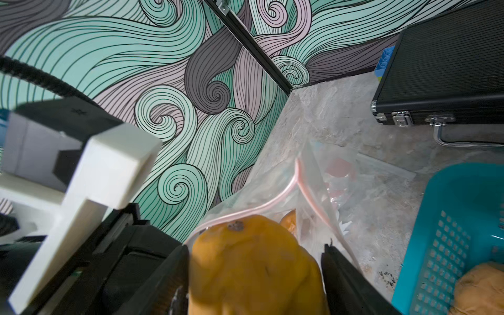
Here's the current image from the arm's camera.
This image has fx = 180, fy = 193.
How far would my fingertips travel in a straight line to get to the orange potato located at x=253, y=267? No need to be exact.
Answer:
About 2 centimetres.
